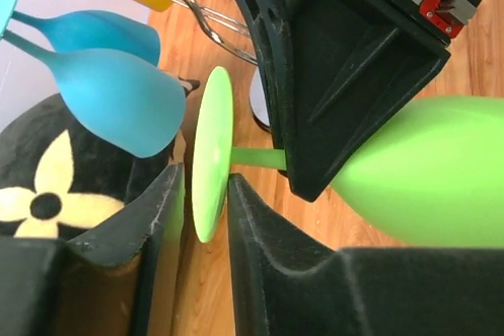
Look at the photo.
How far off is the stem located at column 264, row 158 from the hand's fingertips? About 0.032 m.
